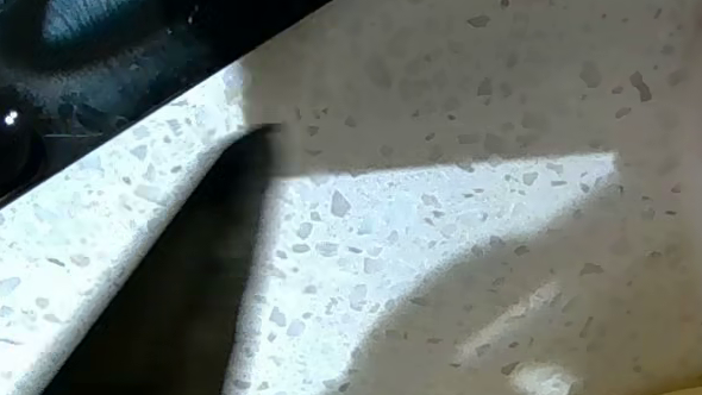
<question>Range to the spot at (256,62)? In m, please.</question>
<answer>About 0.13 m</answer>
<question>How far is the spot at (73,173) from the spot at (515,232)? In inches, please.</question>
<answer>About 3 in</answer>
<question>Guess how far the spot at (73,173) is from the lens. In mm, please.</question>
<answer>About 138 mm</answer>
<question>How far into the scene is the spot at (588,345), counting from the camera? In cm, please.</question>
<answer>About 17 cm</answer>
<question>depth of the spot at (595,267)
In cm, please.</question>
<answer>About 16 cm</answer>
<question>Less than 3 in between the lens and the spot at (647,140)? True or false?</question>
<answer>False</answer>
